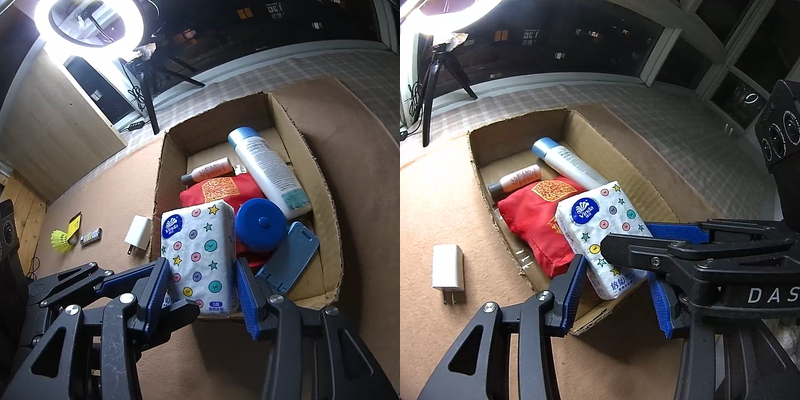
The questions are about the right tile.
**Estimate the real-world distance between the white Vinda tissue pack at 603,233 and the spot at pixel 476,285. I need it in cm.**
15.1cm

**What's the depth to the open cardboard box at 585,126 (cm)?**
26.2cm

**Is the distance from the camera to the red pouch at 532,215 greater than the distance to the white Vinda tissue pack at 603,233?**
yes

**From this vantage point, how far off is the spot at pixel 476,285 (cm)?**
15.1cm

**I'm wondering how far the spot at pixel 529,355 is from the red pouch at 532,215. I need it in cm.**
13.7cm

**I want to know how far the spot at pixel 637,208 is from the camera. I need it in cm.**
23.8cm

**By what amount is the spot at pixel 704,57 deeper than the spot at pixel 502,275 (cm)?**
62.3cm

